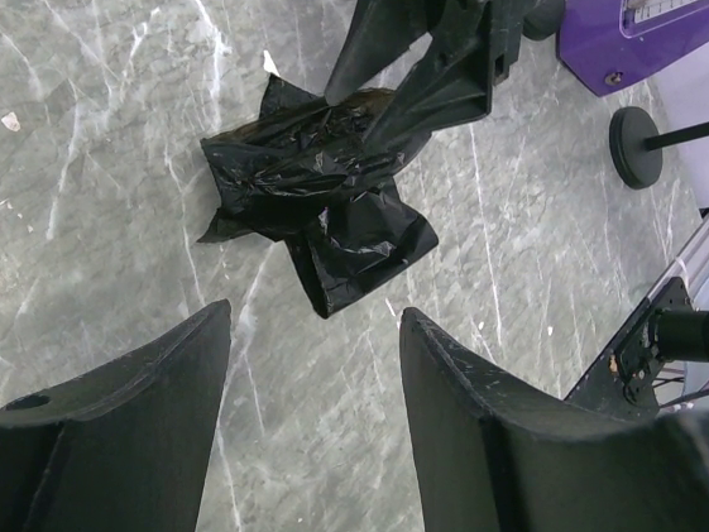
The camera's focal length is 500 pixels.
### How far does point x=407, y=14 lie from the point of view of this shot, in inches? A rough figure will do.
11 in.

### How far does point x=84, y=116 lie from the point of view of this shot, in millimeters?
290 mm.

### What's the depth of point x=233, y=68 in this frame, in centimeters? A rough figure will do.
35 cm.

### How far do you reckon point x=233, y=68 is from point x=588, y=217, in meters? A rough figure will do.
0.45 m.

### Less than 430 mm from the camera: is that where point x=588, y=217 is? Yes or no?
No.

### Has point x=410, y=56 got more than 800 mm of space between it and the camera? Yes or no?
No.

